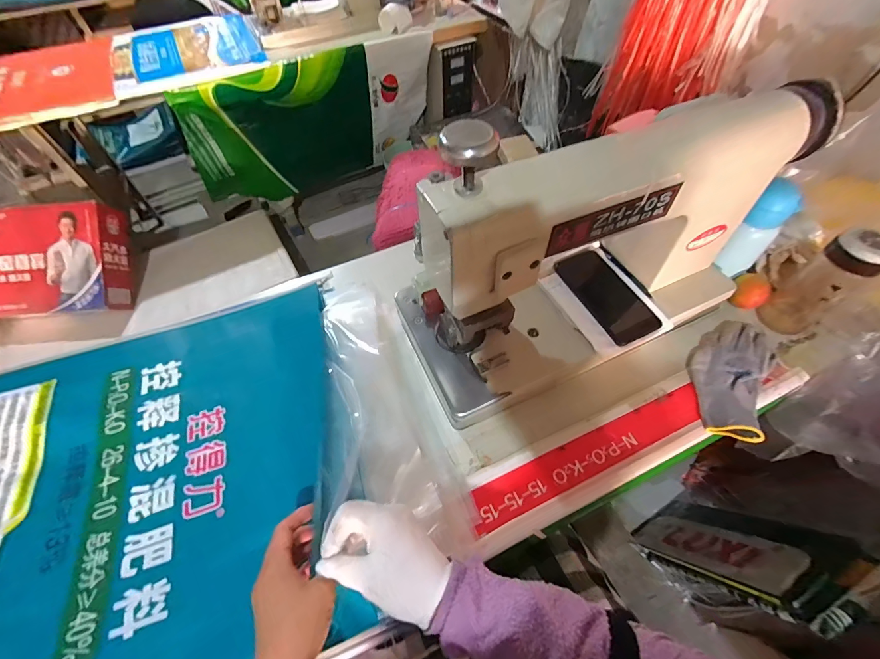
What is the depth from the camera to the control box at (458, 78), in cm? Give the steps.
Edges: (454, 43), (462, 114)
True size across the line of sight ≈ 29.1 cm
Size in pixels = sqrt((462 - 454)^2 + (114 - 43)^2) = 71 px
Focal length ≈ 370 px
Distance from the camera = focal length * true size / size in pixels = 370 * 29.1 / 71 = 151.6 cm
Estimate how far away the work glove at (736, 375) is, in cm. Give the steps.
Edges: (736, 320), (736, 440)
True size across the line of sight ≈ 17.6 cm
Size in pixels = 440 - 320 = 120 px
Distance from the camera = focal length * true size / size in pixels = 370 * 17.6 / 120 = 54.3 cm
